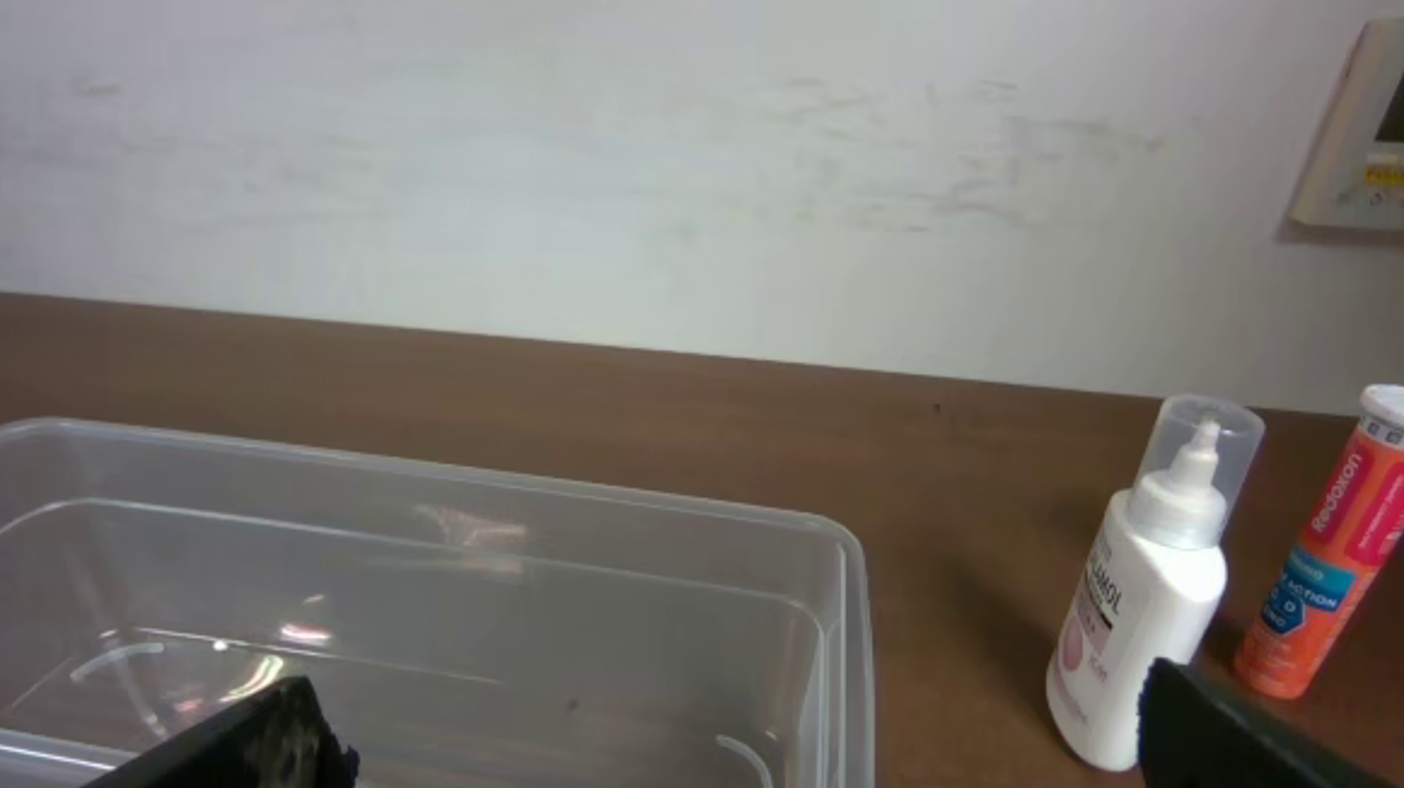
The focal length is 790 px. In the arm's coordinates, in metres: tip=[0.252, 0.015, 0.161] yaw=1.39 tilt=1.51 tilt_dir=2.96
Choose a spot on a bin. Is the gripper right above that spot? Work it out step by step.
Bin: at (419, 653)
Where the gripper would land: below the picture
Error right in the picture ≈ -0.108 m
Error up in the picture ≈ 0.171 m
Picture right, in the arm's axes = (cos(yaw), sin(yaw)) = (cos(1.39), sin(1.39)) = (0.180, 0.984)
Picture up, in the arm's axes = (-sin(yaw), cos(yaw)) = (-0.984, 0.180)
Move = error right * picture right + error up * picture up = -0.108 * (0.180, 0.984) + 0.171 * (-0.984, 0.180) = (-0.188, -0.075) m
New position = tip + move = (0.252, 0.015) + (-0.188, -0.075) = (0.064, -0.060) m
Distance to move = sqrt((-0.188)^2 + (-0.075)^2) = 0.202 m
Lined up (within 0.02 m)? 0.202 >= 0.02, so no
